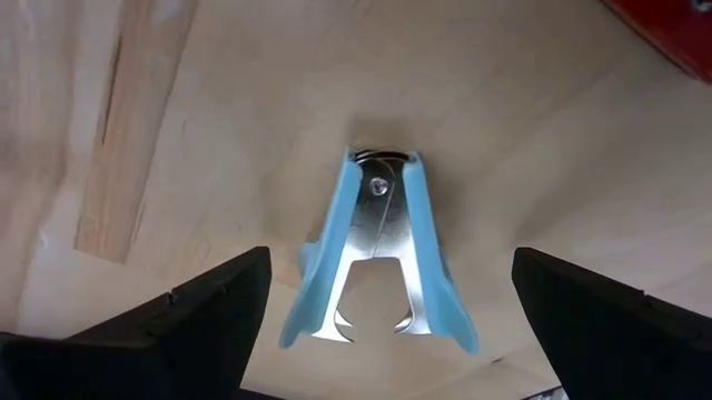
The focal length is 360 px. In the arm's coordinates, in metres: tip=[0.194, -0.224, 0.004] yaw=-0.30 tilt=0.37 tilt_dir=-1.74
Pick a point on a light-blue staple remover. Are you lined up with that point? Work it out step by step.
Light-blue staple remover: at (379, 226)
Spot straight below the gripper: (392, 265)
Offset right in the picture ≈ -0.005 m
Offset up in the picture ≈ 0.027 m
Picture right, in the arm's axes = (cos(yaw), sin(yaw)) = (cos(-0.30), sin(-0.30)) = (0.955, -0.296)
Picture up, in the arm's axes = (-sin(yaw), cos(yaw)) = (0.296, 0.955)
Move = offset right × picture right + offset up × picture up = -0.005 × (0.955, -0.296) + 0.027 × (0.296, 0.955) = (0.003, 0.027) m
Target = tip + move = (0.194, -0.224) + (0.003, 0.027) = (0.197, -0.197) m
Distance to move = √(0.003² + 0.027²) = 0.027 m
Lined up (within 0.02 m)? 0.027 ≥ 0.02, so no
